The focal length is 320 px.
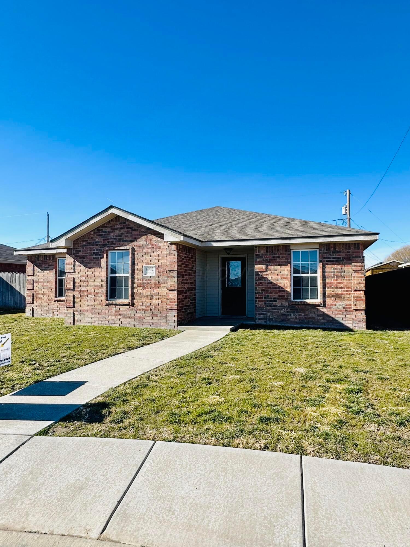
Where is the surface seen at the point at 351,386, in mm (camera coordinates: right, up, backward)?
(2214, -1707, -4773)

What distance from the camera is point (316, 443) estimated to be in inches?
122

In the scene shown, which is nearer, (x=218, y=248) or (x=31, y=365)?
(x=31, y=365)

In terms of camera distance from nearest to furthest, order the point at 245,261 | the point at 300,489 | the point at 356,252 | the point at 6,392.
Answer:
the point at 300,489
the point at 6,392
the point at 356,252
the point at 245,261

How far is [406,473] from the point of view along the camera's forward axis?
2.59m

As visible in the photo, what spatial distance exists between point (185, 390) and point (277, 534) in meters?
2.76

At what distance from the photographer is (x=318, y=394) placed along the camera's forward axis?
4.45 m

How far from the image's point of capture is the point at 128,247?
11.3 metres

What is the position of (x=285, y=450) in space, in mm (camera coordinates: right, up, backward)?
(755, -1661, -2967)

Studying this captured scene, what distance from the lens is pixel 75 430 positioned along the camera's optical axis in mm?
3436

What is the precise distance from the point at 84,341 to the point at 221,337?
382 cm

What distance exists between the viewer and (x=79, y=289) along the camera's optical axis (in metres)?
11.9

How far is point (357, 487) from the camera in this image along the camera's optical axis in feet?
7.96

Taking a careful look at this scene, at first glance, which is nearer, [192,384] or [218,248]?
[192,384]

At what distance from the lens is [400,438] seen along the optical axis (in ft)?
10.5

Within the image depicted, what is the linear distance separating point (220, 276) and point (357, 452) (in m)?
10.1

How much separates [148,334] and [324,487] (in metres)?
7.58

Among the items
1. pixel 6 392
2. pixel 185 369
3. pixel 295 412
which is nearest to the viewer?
pixel 295 412

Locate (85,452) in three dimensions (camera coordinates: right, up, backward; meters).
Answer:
(-1.13, -1.69, -2.98)

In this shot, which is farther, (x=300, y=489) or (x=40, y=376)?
(x=40, y=376)

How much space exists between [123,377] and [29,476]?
274 centimetres

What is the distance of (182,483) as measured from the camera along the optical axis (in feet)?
8.23

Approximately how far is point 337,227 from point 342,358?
6234mm
